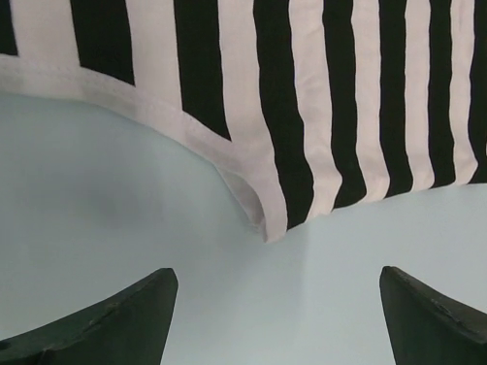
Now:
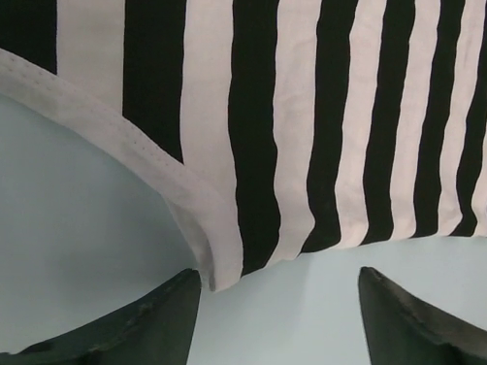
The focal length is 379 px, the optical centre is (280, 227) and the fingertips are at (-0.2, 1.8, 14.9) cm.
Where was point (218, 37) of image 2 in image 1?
[245, 38]
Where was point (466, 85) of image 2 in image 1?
[464, 45]
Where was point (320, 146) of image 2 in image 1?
[338, 115]
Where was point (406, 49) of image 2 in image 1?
[403, 23]
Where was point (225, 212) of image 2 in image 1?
[269, 176]
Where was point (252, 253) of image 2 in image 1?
[294, 208]
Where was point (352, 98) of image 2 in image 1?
[361, 72]
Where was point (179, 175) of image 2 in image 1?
[230, 151]
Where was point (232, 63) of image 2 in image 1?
[258, 58]
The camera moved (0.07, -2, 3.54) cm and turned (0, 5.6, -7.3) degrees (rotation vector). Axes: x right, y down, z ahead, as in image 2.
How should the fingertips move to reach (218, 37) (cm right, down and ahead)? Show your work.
In image 1: (245, 38)
Lens distortion: small
With the camera's turn undone = (245, 38) rotated by (0, -5.6, 7.3) degrees = (232, 31)
Disparity in x = 232 - 218 = 14 px
Pixels from centre = 232 - 280 = -48 px
Depth = (focal length * move right - pixels from centre * move ahead) / disparity = (379 * 0.07 - (-48) * 3.54) / 14 = (26.53 - (-169.92)) / 14 = 196.45 / 14 = 14.0 cm
Right of the camera = (x - centre x) * depth / focal length = (218 - 280) * 14.0 / 379 = -2.3 cm
Down from the camera = (y - centre y) * depth / focal length = (37 - 227) * 14.0 / 379 = -7.0 cm
From the fingertips = (right, down, depth) - fingertips = (-2.3, -7.0, 14.0) - (-0.2, 1.8, 14.9) = (-2.1, -8.8, -0.9) cm
Between the fingers? no
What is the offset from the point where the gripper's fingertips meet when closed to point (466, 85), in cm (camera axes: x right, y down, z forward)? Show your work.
In image 1: (464, 45)
Lens distortion: small
With the camera's turn undone = (464, 45) rotated by (0, -5.6, 7.3) degrees = (441, 74)
Disparity in x = 441 - 466 = -25 px
Pixels from centre = 441 - 280 = 161 px
Depth = (focal length * move right - pixels from centre * move ahead) / disparity = (379 * 0.07 - 161 * 3.54) / (-25) = (26.53 - 569.94) / (-25) = -543.41 / (-25) = 21.7 cm
Right of the camera = (x - centre x) * depth / focal length = (466 - 280) * 21.7 / 379 = 10.6 cm
Down from the camera = (y - centre y) * depth / focal length = (85 - 227) * 21.7 / 379 = -8.1 cm
From the fingertips = (right, down, depth) - fingertips = (10.6, -8.1, 21.7) - (-0.2, 1.8, 14.9) = (10.8, -9.9, 6.8) cm
Between the fingers? no
